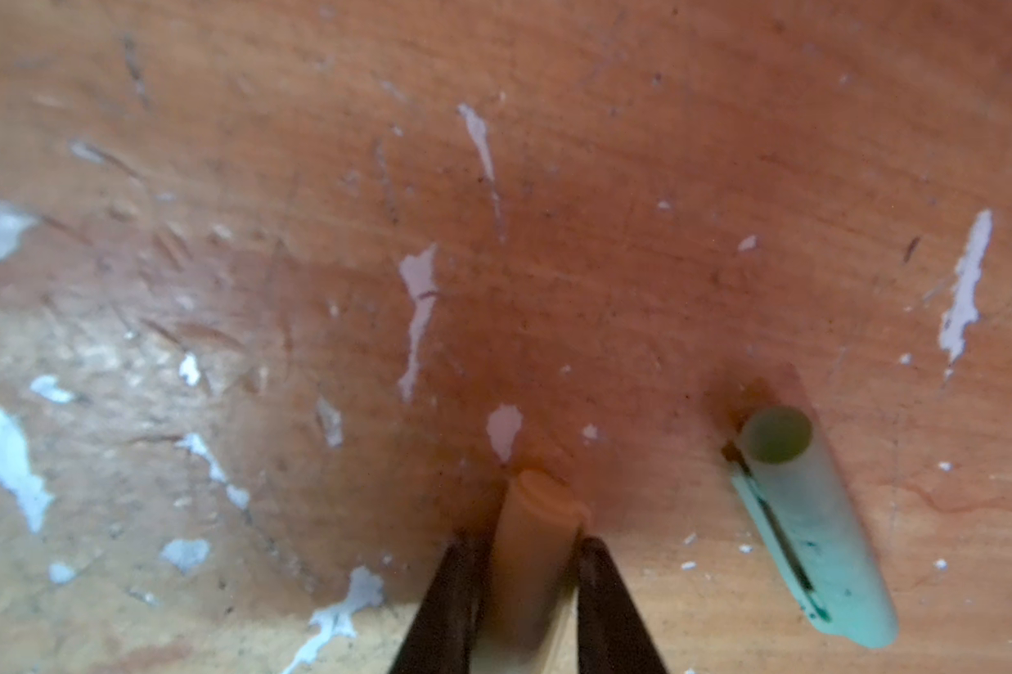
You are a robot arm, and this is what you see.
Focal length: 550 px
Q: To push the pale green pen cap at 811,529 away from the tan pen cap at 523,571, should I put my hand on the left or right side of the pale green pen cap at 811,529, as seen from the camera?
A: left
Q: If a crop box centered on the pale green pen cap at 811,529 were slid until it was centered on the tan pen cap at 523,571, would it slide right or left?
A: left
